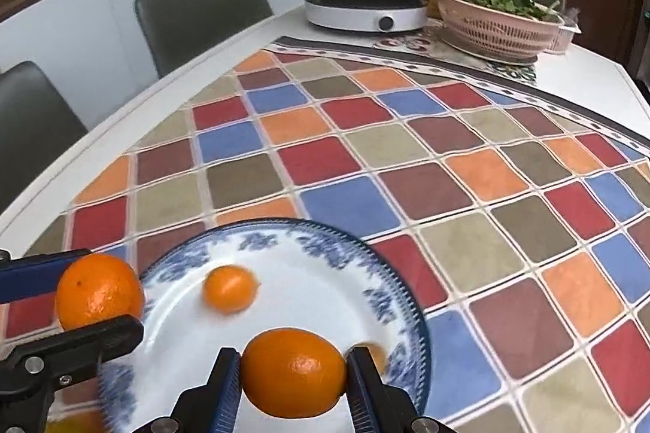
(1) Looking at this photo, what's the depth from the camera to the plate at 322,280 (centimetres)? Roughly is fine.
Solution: Roughly 26 centimetres
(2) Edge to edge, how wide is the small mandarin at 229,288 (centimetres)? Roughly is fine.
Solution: Roughly 4 centimetres
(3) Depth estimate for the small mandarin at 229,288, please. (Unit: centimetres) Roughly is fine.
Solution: Roughly 24 centimetres
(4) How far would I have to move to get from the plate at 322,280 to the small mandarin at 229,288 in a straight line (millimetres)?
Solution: Roughly 66 millimetres
